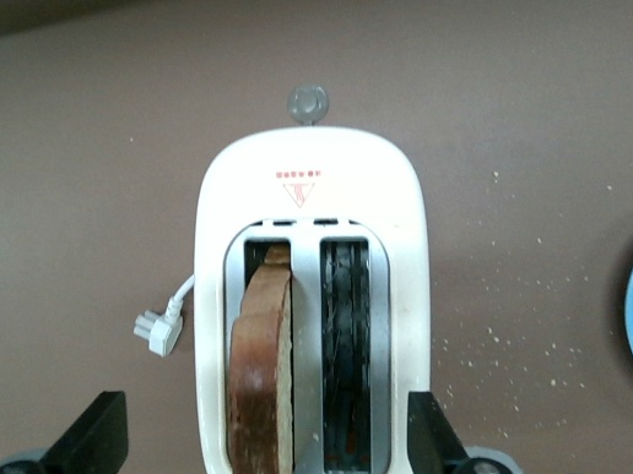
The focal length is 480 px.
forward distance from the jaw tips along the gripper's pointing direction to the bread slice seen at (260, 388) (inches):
0.8
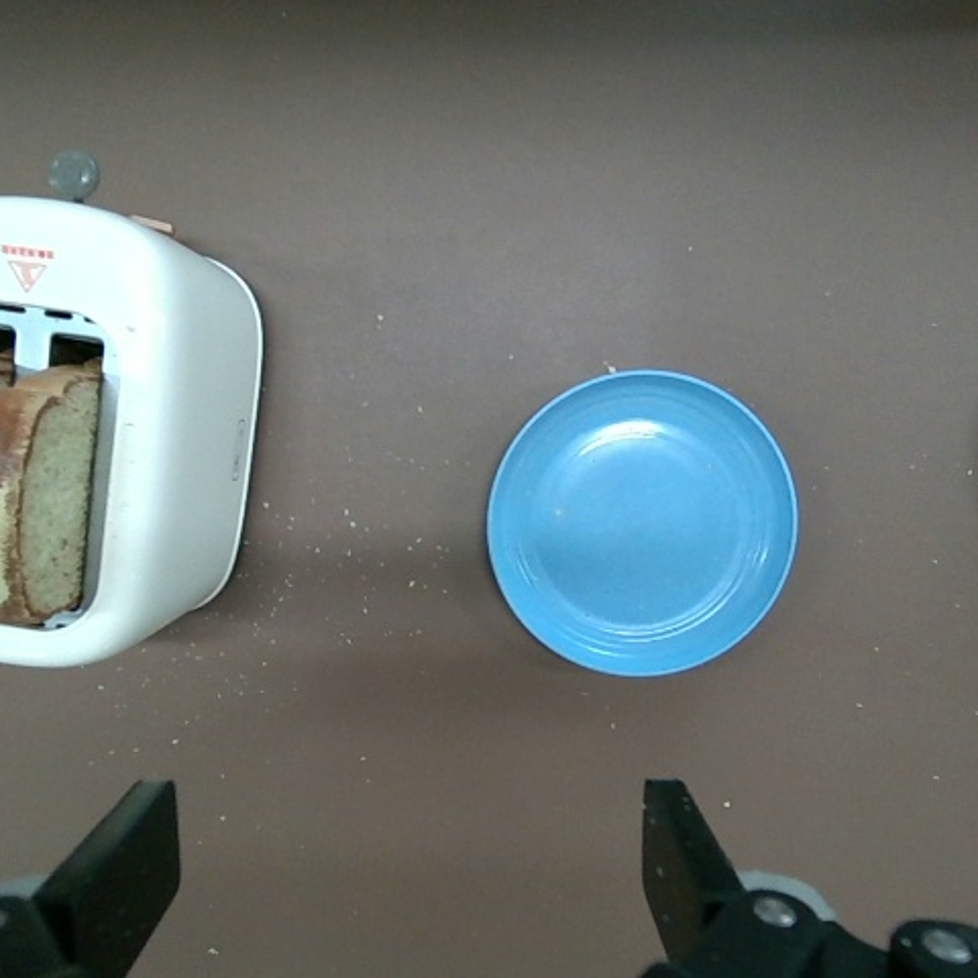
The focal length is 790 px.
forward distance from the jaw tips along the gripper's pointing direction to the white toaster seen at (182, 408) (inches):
8.9
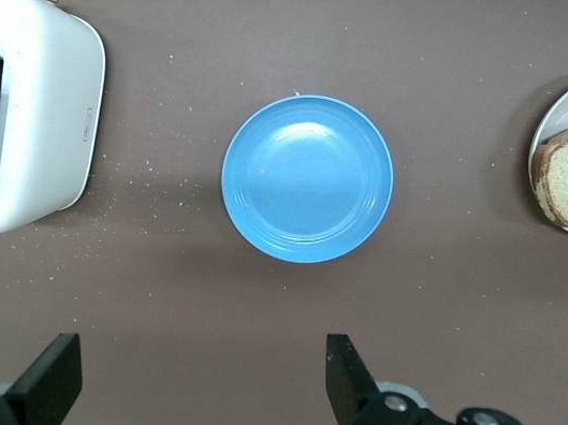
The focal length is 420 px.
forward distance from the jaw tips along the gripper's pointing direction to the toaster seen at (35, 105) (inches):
7.8
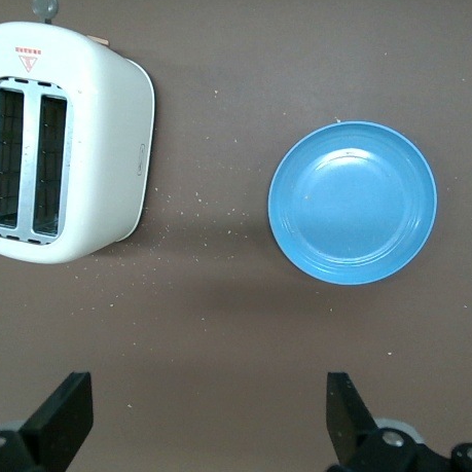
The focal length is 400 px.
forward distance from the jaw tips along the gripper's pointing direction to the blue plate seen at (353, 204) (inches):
13.3
